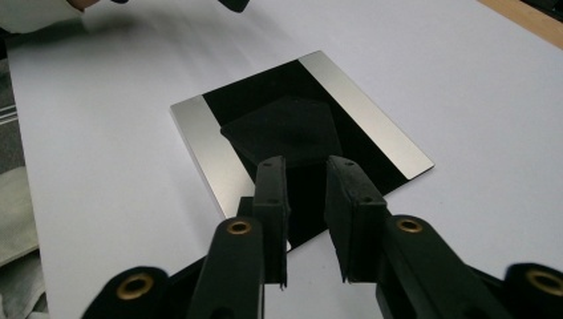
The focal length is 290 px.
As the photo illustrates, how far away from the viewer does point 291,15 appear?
33.5cm

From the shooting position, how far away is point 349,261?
0.076 metres

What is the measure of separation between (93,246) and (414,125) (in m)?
0.262

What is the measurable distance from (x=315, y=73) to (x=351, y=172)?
208 millimetres

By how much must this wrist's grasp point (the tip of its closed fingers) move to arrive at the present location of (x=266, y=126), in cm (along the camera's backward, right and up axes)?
(-12.5, -2.1, 3.3)

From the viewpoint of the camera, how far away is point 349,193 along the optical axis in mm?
78

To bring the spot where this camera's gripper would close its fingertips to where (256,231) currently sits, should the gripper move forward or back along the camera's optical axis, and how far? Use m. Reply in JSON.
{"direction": "back", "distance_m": 0.045}

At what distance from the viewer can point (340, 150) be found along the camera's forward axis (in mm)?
228

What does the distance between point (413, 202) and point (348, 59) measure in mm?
162

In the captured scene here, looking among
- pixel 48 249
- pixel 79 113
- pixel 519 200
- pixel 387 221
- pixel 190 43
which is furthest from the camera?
pixel 190 43

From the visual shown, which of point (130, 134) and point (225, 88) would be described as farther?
point (225, 88)

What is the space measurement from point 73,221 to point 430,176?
26.3 cm

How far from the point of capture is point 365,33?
32.0 centimetres

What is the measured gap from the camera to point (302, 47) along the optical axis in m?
0.304

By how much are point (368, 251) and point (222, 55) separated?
0.268 metres

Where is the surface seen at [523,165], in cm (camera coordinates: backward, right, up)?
(-23.0, 19.5, -0.5)

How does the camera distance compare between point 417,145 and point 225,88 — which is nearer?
point 417,145

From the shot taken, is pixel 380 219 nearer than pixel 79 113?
Yes

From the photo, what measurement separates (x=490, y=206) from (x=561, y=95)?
0.162 m

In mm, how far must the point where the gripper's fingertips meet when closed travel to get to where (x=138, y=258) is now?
137

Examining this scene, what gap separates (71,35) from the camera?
30.7 cm

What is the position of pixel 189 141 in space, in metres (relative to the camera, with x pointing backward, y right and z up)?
(-0.233, -0.074, 0.014)

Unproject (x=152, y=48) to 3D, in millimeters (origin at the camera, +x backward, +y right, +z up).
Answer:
(-298, -134, 115)

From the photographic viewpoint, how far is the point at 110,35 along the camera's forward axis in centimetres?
30.8

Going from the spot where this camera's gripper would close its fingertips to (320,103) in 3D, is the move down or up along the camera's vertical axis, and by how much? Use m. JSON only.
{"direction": "up", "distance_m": 0.056}

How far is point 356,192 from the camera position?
3.07 inches

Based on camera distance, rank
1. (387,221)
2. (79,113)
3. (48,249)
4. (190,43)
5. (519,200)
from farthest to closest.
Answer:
(190,43) > (79,113) > (519,200) > (48,249) > (387,221)
